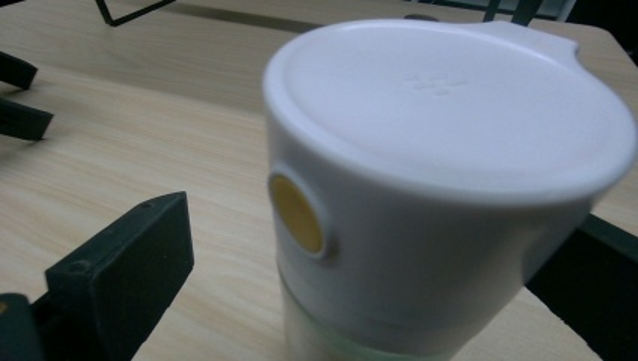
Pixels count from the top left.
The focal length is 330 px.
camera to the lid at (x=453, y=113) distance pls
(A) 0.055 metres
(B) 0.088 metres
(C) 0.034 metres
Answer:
A
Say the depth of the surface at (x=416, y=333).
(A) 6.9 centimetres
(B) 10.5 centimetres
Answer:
A
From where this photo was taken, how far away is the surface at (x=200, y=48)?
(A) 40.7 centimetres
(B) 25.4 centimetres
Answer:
A
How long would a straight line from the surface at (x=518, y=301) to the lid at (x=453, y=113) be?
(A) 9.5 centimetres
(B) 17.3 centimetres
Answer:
B
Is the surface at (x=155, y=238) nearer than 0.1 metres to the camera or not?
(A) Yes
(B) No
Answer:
A
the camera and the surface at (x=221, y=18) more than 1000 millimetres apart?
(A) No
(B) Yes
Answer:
A
